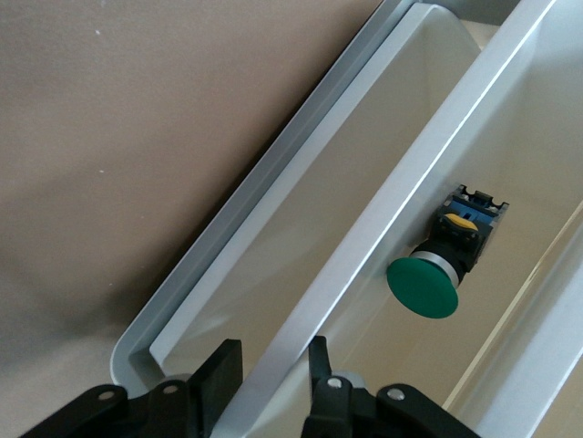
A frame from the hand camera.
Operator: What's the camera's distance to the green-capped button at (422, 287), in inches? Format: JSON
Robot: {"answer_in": 7.2}
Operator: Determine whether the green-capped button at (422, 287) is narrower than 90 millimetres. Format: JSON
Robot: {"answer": true}
